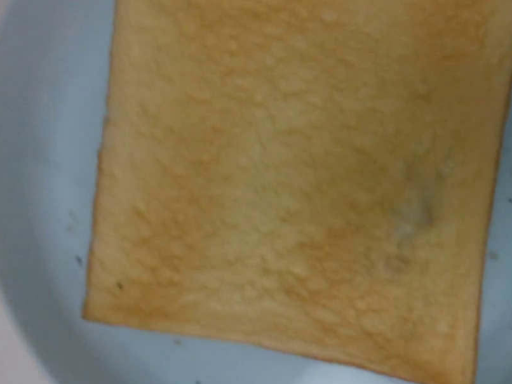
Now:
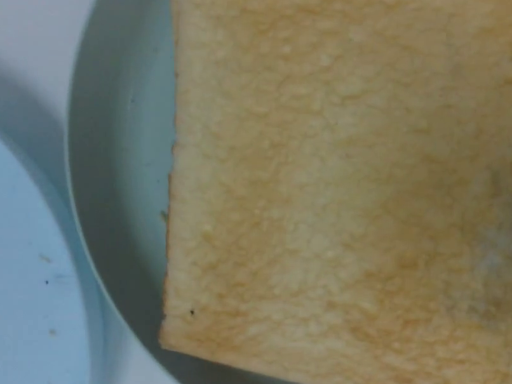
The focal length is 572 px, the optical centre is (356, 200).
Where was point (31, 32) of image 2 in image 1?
out of view
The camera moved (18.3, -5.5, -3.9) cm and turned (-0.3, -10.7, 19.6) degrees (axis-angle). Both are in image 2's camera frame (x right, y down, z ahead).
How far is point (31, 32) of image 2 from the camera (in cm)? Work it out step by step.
Same point in image 1: out of view, so can't triangulate
Depth ≈ 21.1 cm
